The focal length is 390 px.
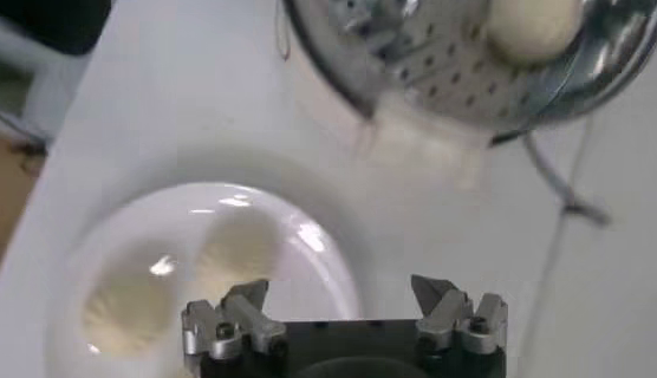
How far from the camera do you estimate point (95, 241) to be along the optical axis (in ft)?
1.25

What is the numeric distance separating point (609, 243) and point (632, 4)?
1.110ft

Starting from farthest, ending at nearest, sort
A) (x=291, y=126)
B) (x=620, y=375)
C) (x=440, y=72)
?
(x=620, y=375) > (x=291, y=126) > (x=440, y=72)

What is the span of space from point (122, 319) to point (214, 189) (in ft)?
0.52

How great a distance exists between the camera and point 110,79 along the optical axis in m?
0.42

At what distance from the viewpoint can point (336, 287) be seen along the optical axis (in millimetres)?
431

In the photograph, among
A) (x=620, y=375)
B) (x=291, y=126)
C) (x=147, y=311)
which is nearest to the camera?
(x=147, y=311)

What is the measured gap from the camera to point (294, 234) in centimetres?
42.9

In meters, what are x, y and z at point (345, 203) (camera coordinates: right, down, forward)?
(0.020, 0.017, 0.459)

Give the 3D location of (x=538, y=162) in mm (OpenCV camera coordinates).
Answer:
(278, -35, 515)

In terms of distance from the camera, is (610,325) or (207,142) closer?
(207,142)

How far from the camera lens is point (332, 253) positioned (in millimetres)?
430

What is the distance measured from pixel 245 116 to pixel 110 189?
0.16 meters

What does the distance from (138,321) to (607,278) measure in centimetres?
58.5

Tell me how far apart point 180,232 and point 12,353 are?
193mm

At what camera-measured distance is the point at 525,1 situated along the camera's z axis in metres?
0.33

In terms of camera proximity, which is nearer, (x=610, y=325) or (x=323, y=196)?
(x=323, y=196)

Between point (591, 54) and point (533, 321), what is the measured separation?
33.5 cm

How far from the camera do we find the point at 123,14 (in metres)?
0.43

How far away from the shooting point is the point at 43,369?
369mm

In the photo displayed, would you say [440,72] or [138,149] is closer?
[440,72]

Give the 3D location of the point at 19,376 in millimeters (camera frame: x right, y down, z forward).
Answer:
(-299, 181, 375)

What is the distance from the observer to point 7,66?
0.96 m
